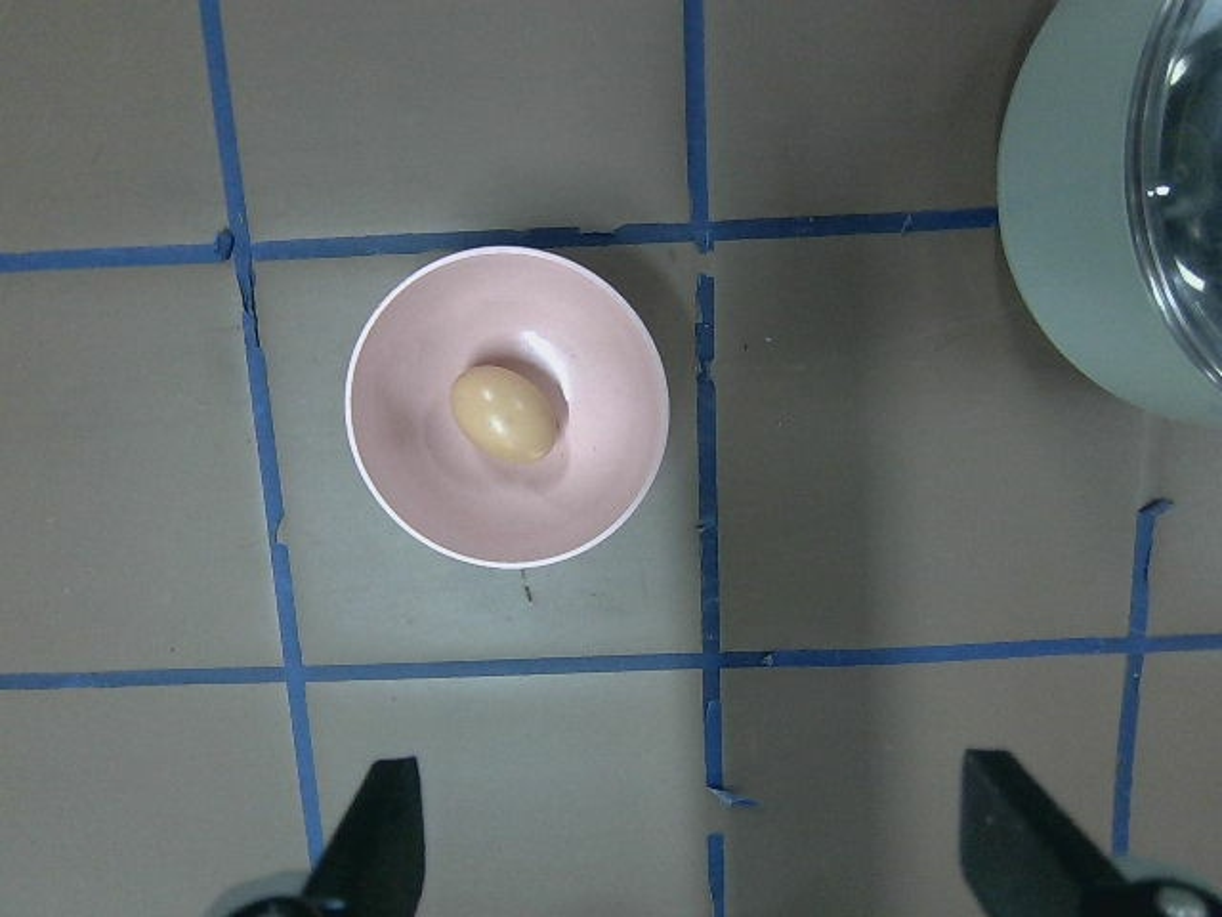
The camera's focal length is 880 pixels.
[request] Do you know how wide the pink bowl is?
[reply] 148mm.
